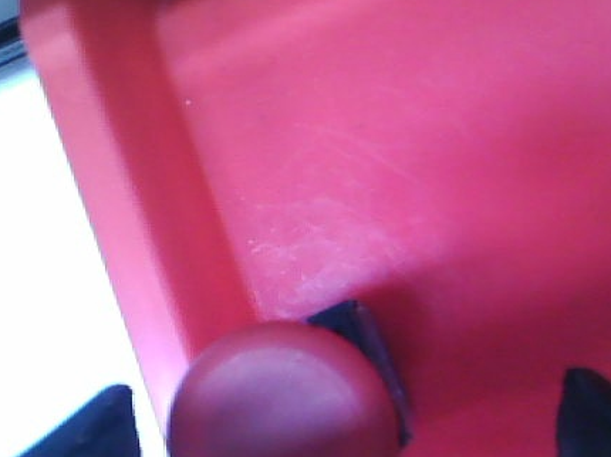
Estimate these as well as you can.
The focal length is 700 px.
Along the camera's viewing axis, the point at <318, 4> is 19.1 cm out.
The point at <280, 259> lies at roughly 18.9 cm from the camera.
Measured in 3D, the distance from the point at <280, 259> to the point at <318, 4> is 7.0 cm.
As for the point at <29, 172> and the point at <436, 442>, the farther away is the point at <29, 172>.
